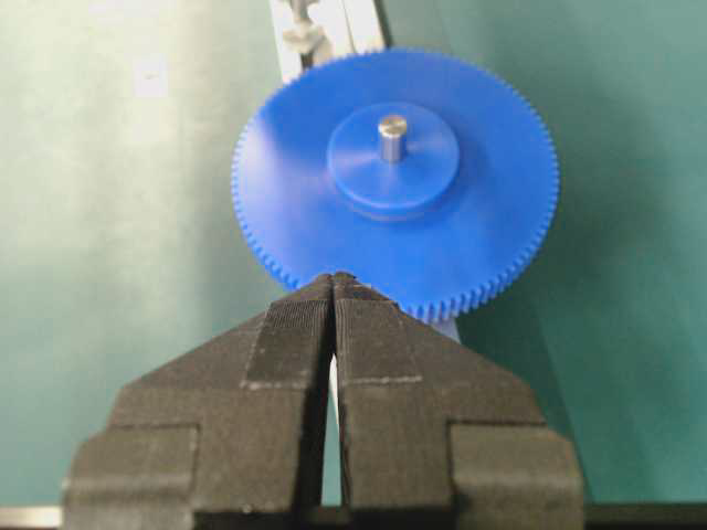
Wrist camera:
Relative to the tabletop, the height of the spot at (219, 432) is 0.258 m.
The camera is 0.328 m above the tabletop.
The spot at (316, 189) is 0.054 m above the tabletop.
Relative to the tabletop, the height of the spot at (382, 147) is 0.072 m.
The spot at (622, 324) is 0.000 m above the tabletop.
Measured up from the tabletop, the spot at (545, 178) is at 0.053 m.
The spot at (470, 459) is 0.259 m above the tabletop.
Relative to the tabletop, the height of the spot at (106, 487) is 0.263 m.
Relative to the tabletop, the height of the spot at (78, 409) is 0.000 m.
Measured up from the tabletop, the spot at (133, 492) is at 0.263 m.
